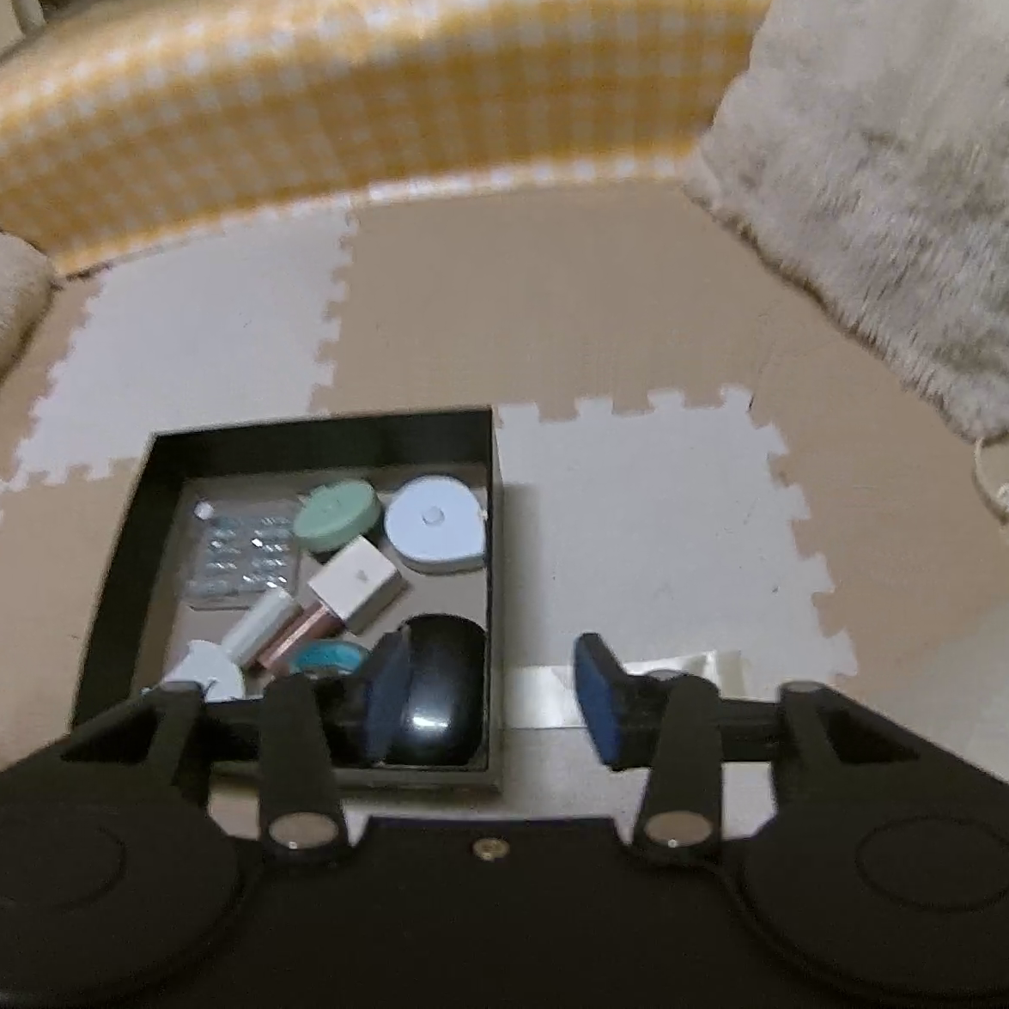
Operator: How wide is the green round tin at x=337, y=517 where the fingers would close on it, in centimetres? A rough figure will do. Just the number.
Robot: 5
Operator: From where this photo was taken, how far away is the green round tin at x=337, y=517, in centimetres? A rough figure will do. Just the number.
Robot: 33
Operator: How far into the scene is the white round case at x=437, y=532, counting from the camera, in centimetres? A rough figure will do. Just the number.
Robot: 33
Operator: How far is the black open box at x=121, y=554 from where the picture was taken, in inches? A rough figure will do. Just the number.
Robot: 12
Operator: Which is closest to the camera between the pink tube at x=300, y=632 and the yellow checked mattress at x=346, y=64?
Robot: pink tube
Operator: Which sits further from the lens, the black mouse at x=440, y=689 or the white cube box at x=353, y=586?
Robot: white cube box
